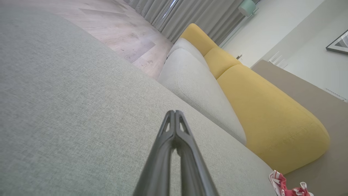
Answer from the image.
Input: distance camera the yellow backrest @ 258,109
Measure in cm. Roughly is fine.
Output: 88
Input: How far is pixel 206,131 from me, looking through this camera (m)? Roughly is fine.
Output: 0.36
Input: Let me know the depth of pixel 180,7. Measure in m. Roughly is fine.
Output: 2.96
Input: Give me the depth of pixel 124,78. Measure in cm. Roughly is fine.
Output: 28
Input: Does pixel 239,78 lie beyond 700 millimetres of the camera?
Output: Yes
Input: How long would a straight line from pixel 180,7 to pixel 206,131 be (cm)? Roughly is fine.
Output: 345
